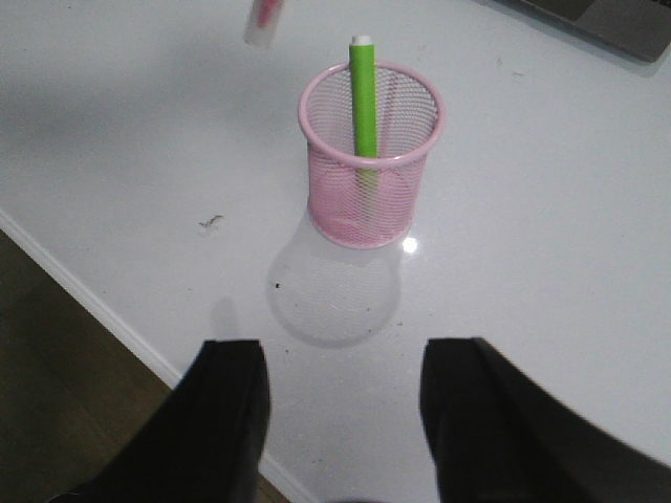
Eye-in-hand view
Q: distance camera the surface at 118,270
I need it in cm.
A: 36.5 centimeters.
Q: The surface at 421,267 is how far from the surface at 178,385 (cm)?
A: 28.8 centimeters.
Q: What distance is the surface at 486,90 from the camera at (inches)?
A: 18.5 inches.
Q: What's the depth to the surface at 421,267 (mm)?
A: 370 millimeters.
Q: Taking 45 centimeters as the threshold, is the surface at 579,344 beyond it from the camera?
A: No.
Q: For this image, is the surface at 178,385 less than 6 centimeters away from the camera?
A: No.
